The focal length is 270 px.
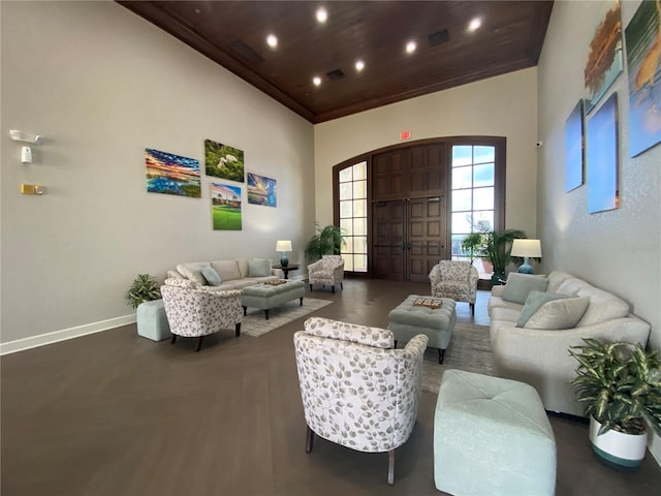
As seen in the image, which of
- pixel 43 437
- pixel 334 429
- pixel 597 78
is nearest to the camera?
pixel 334 429

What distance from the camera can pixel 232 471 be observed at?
5.04 ft

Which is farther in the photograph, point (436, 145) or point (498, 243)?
point (436, 145)

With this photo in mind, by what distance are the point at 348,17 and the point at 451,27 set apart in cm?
184

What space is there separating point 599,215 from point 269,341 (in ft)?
12.2

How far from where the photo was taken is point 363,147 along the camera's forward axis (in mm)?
7973

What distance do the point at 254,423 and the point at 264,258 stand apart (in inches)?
195

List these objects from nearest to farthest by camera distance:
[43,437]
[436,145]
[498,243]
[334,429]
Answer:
[334,429] → [43,437] → [498,243] → [436,145]

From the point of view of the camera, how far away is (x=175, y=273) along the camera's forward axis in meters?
4.59

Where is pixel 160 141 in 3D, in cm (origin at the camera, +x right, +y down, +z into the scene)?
(-286, -180, 461)

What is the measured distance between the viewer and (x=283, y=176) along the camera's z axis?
24.5 feet

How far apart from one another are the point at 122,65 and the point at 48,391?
4.40m

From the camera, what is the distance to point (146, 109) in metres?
4.41

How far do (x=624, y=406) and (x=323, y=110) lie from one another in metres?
8.54

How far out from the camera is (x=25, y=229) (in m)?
3.24

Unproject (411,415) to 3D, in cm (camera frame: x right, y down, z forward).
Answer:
(45, 93, 152)

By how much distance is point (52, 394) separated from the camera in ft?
7.58

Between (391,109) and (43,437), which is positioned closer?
(43,437)

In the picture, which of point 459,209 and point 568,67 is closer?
point 568,67

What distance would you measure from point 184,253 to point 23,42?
3.23 m

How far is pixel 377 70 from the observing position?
6074 millimetres

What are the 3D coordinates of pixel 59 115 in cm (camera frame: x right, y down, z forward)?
(-348, -170, 351)

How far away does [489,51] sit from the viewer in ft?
18.0
